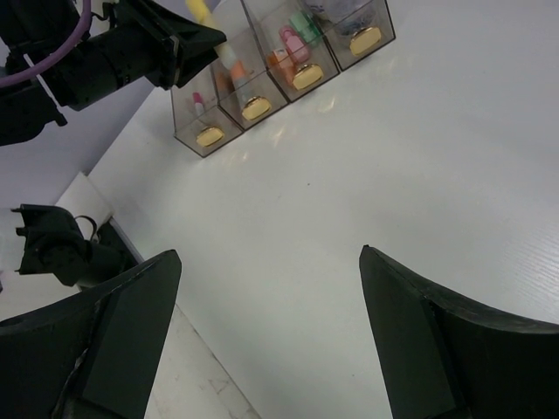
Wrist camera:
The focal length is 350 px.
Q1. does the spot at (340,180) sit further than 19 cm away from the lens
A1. Yep.

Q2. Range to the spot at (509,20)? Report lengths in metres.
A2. 0.365 m.

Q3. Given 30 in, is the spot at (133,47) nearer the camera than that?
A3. Yep.

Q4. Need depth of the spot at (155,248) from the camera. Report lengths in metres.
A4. 0.503 m.

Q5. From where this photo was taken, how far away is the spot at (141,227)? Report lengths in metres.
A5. 0.538 m.

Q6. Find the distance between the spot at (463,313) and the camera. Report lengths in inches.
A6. 3.0 in.

